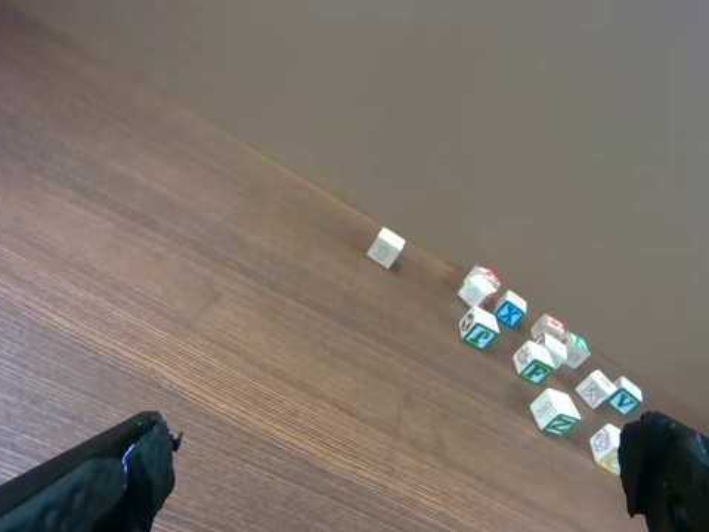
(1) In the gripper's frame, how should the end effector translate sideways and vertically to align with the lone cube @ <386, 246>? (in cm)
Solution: Left 2.2 centimeters, down 14.2 centimeters.
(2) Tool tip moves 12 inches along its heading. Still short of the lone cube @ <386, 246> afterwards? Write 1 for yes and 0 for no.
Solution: 1
